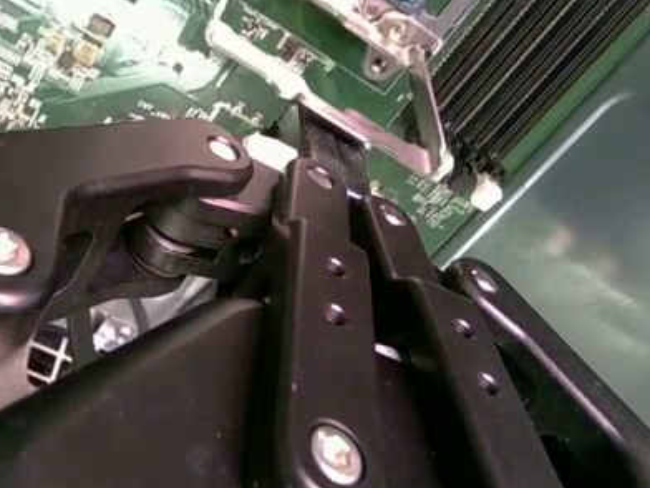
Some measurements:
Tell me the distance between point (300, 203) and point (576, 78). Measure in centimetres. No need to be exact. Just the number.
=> 13
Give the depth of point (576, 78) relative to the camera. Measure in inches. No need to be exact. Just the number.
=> 8
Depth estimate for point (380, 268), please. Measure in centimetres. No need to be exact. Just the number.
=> 12
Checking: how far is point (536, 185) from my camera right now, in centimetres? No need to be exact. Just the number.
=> 22
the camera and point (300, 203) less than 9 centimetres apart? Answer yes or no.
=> no
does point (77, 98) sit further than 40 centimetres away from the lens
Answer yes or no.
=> no
